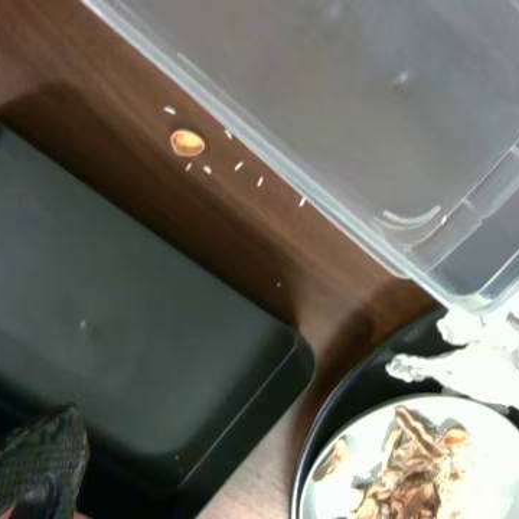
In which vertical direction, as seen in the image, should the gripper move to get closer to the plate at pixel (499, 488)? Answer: down
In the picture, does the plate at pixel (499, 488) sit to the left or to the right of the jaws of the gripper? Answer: right
